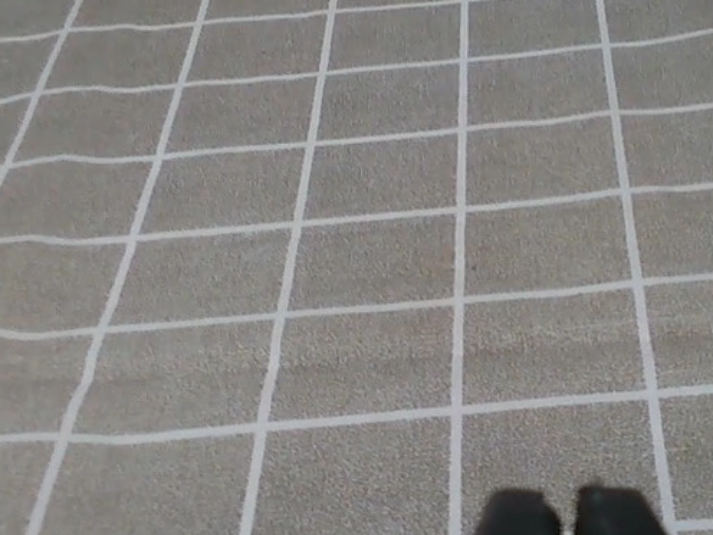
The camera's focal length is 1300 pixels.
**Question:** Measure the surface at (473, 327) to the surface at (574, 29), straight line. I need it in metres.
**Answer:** 0.146 m

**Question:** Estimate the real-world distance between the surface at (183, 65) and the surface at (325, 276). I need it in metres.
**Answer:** 0.132 m

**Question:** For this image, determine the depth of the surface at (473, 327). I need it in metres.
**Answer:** 0.338 m

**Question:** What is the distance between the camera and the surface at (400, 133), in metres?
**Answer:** 0.410 m

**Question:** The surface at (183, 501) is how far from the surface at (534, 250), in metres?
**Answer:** 0.115 m

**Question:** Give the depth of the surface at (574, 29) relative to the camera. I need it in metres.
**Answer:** 0.438 m

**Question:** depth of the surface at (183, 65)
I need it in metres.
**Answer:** 0.462 m

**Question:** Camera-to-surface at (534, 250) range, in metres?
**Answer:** 0.357 m

